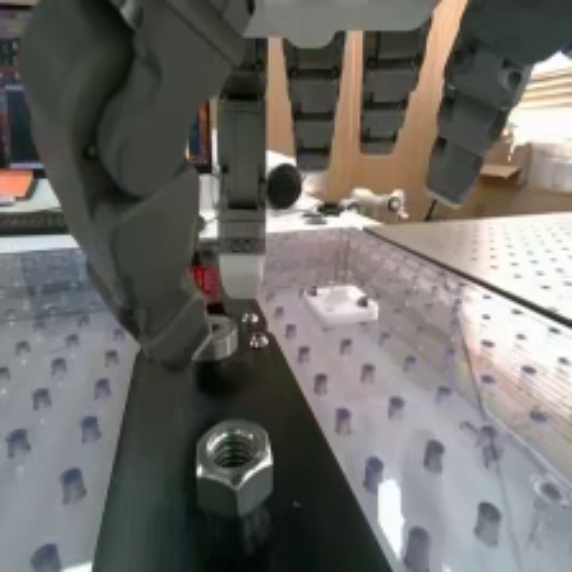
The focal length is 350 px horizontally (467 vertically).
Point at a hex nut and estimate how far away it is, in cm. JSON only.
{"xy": [238, 478], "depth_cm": 7.9}
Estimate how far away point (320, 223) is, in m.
0.83
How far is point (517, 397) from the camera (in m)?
0.15
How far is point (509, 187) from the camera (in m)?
2.55
